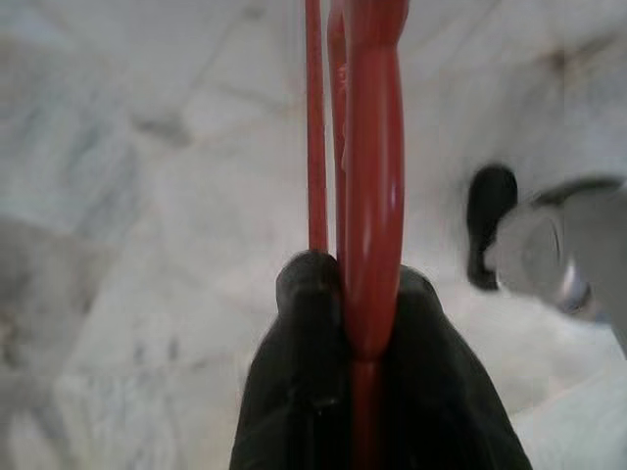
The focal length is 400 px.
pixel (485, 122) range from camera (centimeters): 60.2
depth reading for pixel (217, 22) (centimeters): 63.7
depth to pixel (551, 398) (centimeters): 66.1
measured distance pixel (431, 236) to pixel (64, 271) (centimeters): 72.3
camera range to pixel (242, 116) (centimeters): 66.1
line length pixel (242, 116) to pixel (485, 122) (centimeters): 38.1
